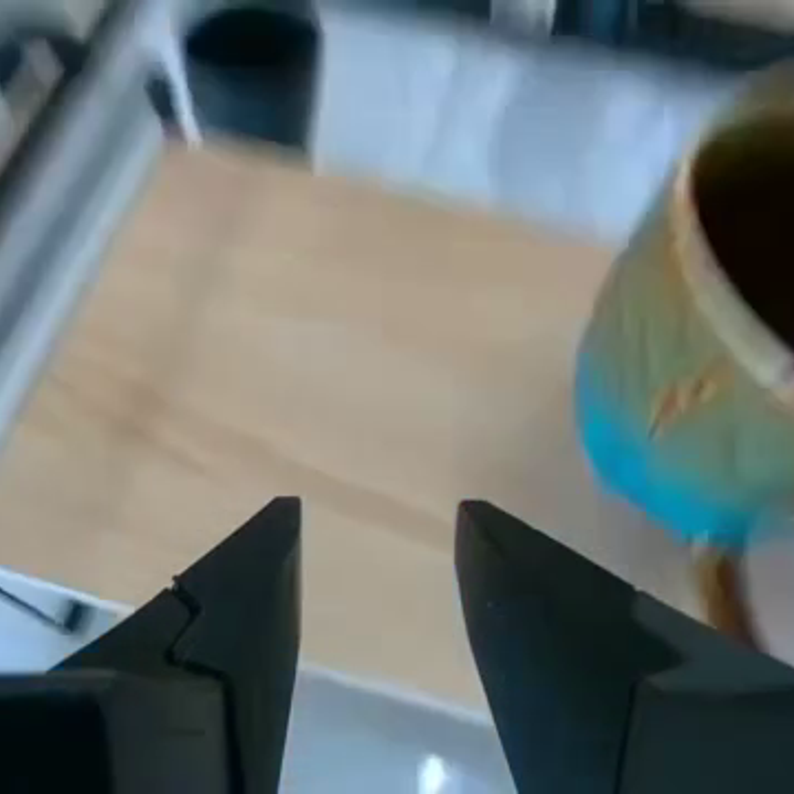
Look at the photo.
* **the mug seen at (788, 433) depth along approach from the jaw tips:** 0.6 inches
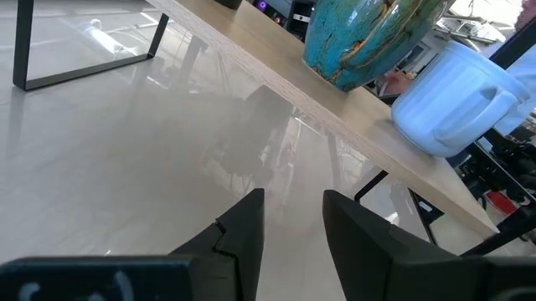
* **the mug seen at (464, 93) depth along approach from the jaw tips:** 6.1 inches
